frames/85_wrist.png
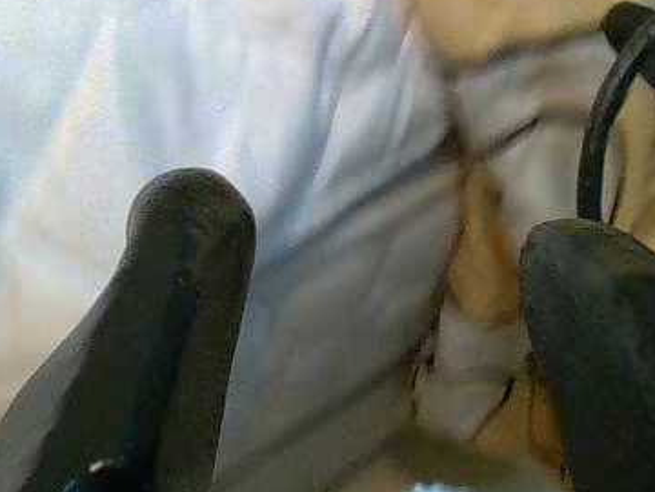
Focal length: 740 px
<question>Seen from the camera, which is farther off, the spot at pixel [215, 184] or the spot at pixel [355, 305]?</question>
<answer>The spot at pixel [355, 305], by depth.</answer>
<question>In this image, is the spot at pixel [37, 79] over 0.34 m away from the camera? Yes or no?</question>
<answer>no</answer>
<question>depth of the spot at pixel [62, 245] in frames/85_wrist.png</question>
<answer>I'd say 0.236 m.</answer>
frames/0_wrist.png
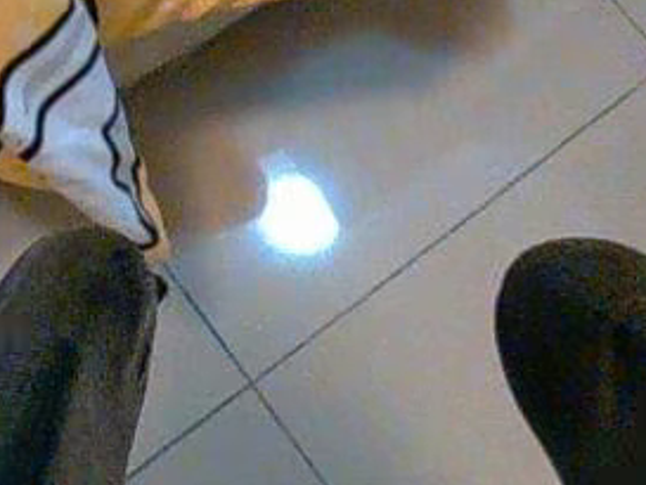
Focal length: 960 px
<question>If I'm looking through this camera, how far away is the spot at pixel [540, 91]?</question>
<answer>It's 0.890 m away.</answer>
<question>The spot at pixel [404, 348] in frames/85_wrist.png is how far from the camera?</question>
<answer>0.486 m or so.</answer>
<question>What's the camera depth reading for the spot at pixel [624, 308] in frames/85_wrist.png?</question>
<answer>0.075 m.</answer>
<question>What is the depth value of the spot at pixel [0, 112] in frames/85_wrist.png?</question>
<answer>Depth: 0.235 m.</answer>
